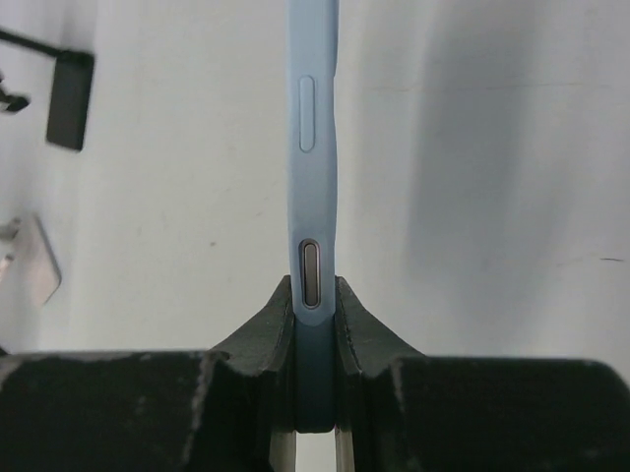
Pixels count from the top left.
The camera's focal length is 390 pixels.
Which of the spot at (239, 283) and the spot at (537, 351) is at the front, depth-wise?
spot at (537, 351)

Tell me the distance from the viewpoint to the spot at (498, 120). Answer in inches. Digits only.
9.2

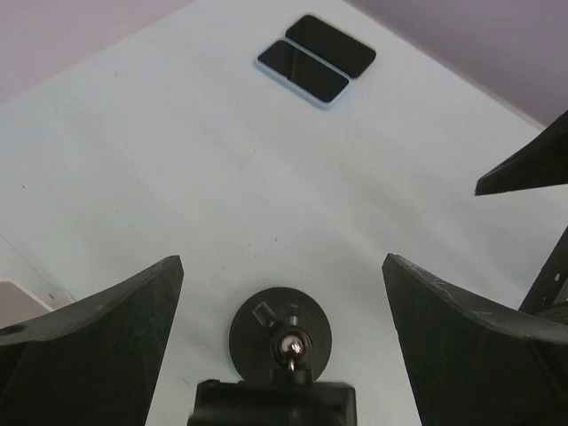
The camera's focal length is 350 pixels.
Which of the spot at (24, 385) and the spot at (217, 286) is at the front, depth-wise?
spot at (24, 385)

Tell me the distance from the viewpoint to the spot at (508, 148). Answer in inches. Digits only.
21.0

